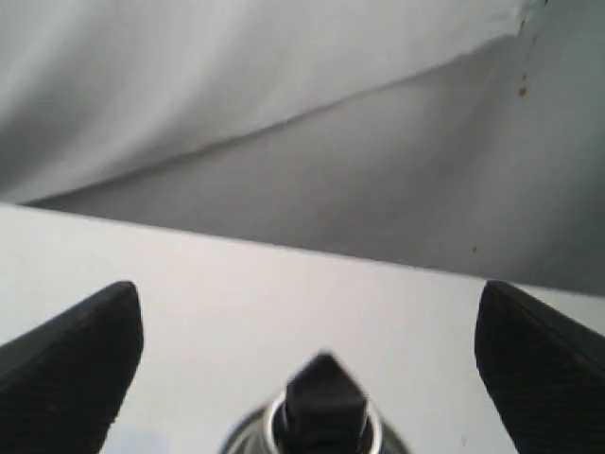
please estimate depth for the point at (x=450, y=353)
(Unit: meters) 0.377 m
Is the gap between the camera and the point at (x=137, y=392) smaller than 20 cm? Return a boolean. False
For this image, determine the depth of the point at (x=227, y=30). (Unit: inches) 27.1 in
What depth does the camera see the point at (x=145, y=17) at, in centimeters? 69.0 cm
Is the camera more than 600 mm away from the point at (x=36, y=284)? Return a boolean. False
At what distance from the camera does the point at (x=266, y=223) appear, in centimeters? 81.5 cm
